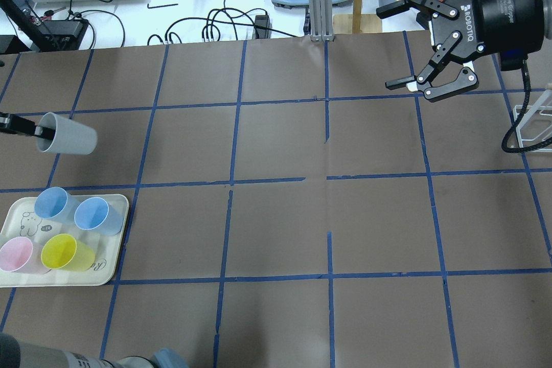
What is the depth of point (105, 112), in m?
1.007
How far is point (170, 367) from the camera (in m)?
0.515
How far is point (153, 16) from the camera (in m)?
1.271
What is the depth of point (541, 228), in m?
0.804
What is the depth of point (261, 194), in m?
0.874
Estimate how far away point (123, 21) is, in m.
1.270
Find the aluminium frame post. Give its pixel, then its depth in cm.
(321, 10), 96.9 cm
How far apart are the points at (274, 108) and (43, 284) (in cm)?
68.4
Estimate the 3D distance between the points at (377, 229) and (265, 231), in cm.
26.3
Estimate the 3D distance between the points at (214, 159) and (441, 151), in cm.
57.9
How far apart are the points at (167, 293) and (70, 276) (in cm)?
23.6
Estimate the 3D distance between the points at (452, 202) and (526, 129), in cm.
28.8
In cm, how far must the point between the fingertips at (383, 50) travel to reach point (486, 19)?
12.4
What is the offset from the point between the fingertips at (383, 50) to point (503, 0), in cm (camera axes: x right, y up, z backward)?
10.2, 1.4, 9.6
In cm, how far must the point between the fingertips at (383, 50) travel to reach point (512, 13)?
14.6
